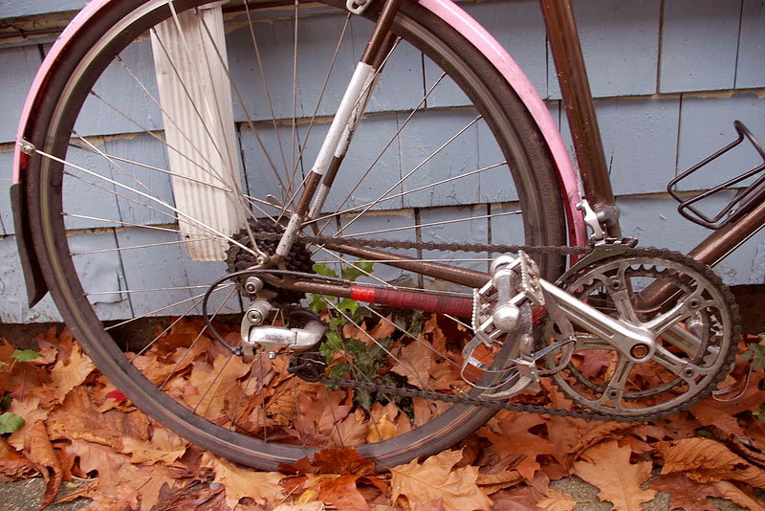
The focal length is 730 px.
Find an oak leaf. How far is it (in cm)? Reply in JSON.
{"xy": [95, 421], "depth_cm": 106.3}
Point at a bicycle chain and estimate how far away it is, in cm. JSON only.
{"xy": [531, 251], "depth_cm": 80.3}
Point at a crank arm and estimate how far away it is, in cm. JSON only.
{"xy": [604, 325], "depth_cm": 78.9}
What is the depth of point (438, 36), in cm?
77.0
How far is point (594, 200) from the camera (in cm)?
78.9
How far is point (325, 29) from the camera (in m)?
1.016
